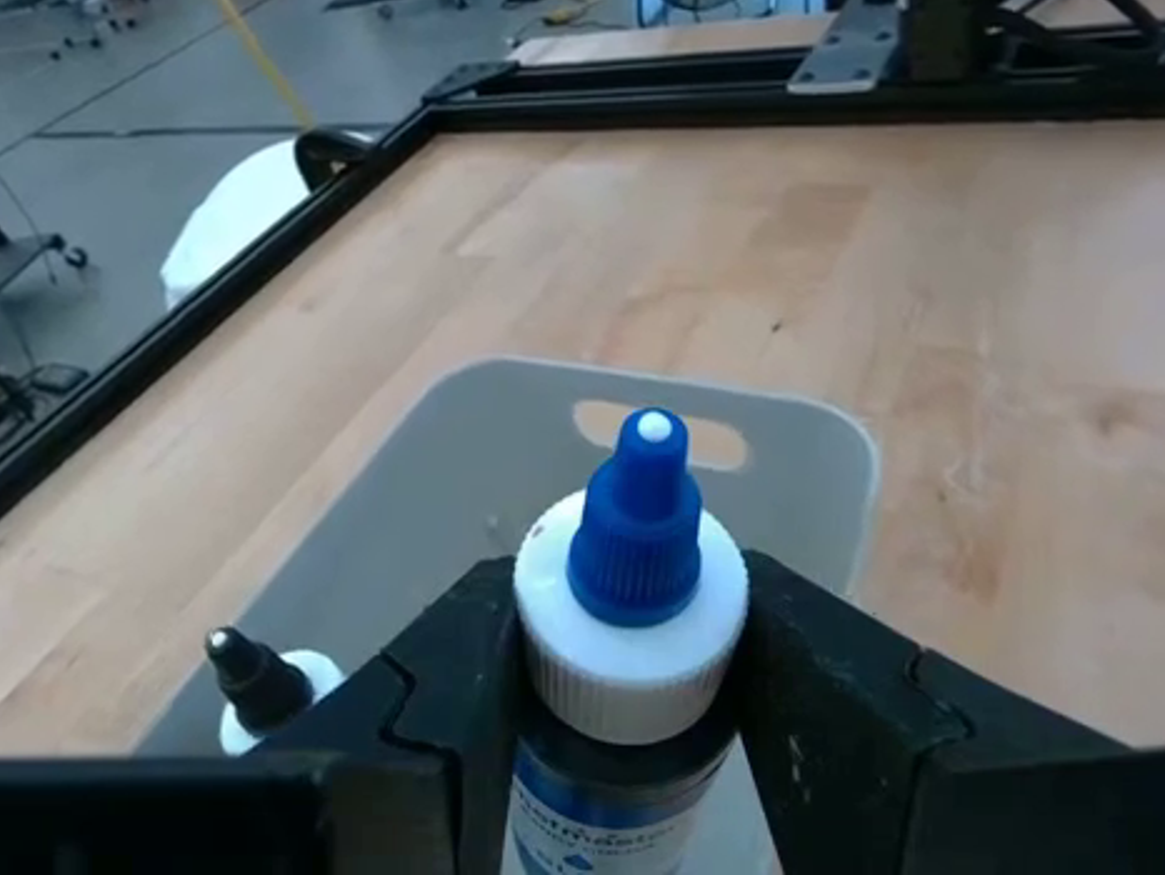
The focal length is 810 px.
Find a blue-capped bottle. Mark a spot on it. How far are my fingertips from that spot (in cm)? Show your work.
Where the fingertips would meet: pixel (613, 576), depth ≈ 11.0 cm
Blue-capped bottle: pixel (628, 563), depth ≈ 8.3 cm
Forward = object depth - fingertip depth = 8.3 - 11.0 = -2.7 cm
Right of the fingertips ≈ -0.1 cm
Down from the fingertips ≈ -0.6 cm
Total distance = √(forward² + right² + down²) = √((-2.7)² + (-0.1)² + (-0.6)²) = 2.8 cm
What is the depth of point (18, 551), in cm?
39.7
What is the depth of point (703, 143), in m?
0.512
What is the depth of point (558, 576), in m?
0.092
